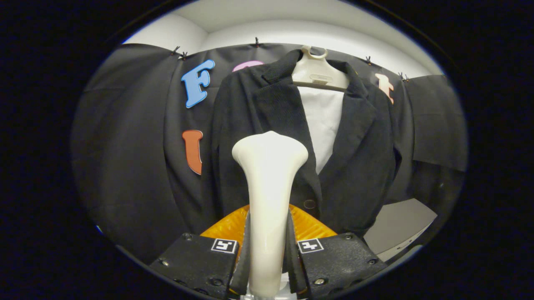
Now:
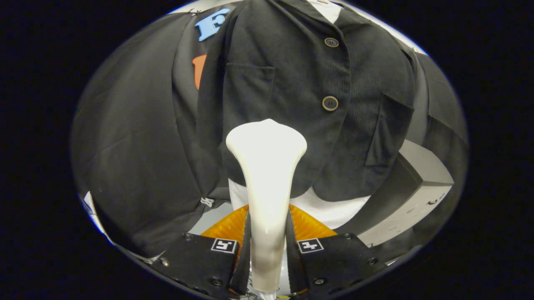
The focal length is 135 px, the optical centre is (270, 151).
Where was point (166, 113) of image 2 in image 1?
[163, 186]
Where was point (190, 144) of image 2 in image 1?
[187, 212]
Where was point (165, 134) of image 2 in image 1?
[164, 204]
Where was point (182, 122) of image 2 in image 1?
[179, 194]
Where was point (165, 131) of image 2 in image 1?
[164, 201]
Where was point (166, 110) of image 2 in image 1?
[163, 183]
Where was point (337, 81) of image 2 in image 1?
hidden
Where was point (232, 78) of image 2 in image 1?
hidden
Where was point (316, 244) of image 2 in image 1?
on the gripper
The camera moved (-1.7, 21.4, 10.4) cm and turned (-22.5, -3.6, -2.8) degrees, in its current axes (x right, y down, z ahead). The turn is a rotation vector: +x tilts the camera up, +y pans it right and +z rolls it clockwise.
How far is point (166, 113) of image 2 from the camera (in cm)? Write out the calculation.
In image 1: (163, 186)
Lens distortion: too large to triangulate
Estimated depth: about 56.2 cm
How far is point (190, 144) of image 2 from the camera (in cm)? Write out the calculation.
In image 1: (187, 212)
Lens distortion: too large to triangulate
Estimated depth: about 80.1 cm
